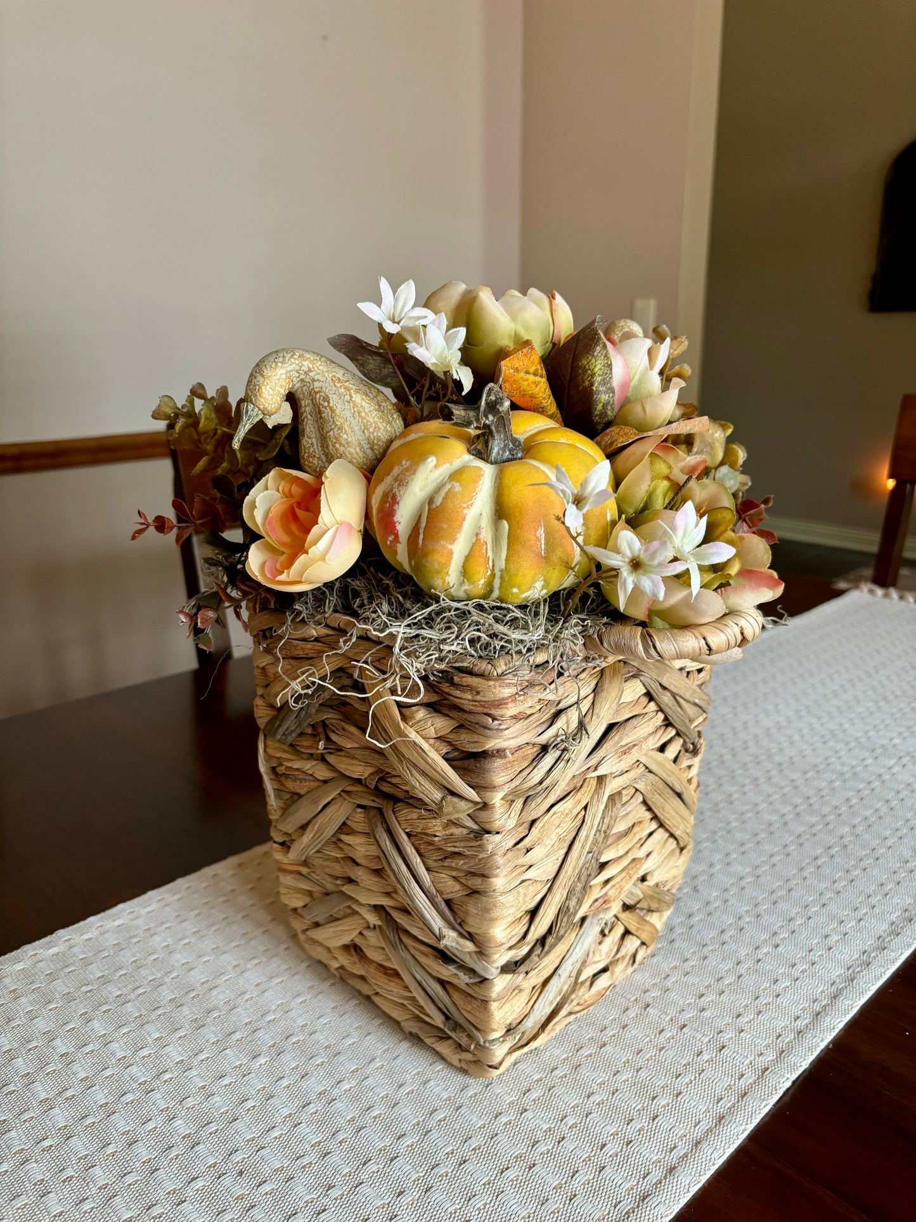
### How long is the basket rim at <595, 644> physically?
Roughly 22.9 centimetres

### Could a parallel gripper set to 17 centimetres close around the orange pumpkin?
Yes

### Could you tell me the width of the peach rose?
Roughly 7.0 centimetres

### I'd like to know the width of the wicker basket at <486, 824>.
Roughly 22.2 centimetres

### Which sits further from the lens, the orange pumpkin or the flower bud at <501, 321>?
The flower bud

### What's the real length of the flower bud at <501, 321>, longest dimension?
Roughly 7.8 centimetres

